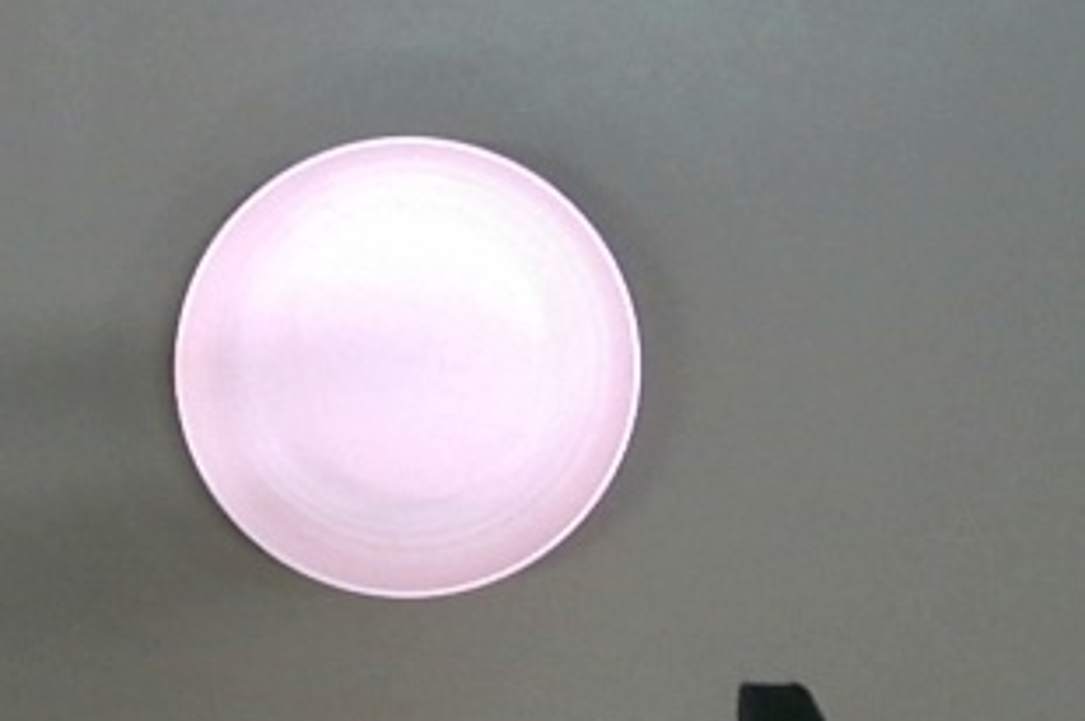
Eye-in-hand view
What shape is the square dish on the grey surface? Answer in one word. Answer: Round
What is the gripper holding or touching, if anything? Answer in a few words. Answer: Nothing that can be seen
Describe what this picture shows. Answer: A round, pale pink plate sits on a plain grey surface, with a small dark shape poking in at the bottom edge.
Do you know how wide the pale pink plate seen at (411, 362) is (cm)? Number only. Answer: 20.0
